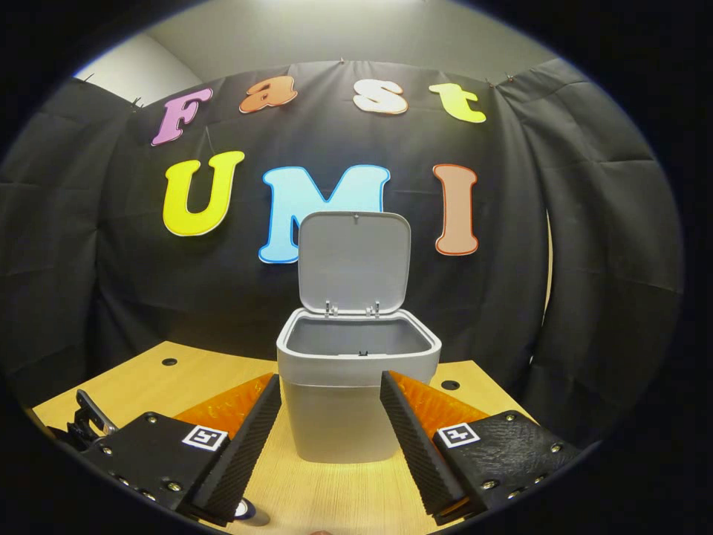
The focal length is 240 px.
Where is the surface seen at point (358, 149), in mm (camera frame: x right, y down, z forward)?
(14, -377, 596)

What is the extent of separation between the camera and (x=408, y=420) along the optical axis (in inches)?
3.42

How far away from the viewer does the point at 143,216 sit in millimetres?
553

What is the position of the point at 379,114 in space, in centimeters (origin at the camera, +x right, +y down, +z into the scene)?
(8.8, -54.1, 59.6)

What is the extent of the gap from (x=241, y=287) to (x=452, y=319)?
646mm

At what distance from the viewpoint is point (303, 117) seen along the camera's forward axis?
1.916 ft

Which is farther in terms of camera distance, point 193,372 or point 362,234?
point 193,372

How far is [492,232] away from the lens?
2.135 ft

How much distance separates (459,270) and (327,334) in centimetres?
45.2

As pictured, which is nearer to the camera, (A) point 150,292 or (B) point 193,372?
(B) point 193,372

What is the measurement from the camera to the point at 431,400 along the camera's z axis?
0.101m

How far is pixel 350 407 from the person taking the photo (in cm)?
25.0

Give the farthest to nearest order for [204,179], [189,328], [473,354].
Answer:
[473,354] → [189,328] → [204,179]

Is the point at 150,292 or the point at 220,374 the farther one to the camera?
the point at 150,292

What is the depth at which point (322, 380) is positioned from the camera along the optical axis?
0.780 feet

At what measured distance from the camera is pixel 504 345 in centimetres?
66.8

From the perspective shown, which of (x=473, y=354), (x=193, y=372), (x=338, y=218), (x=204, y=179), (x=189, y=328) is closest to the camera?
(x=338, y=218)

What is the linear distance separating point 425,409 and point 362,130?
2.414 ft

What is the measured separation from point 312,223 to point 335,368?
254 mm

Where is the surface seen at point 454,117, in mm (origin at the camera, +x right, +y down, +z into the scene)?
(354, -579, 606)

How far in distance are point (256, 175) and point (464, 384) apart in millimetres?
904

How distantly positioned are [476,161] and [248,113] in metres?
0.766

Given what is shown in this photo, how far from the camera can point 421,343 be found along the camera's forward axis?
316 mm
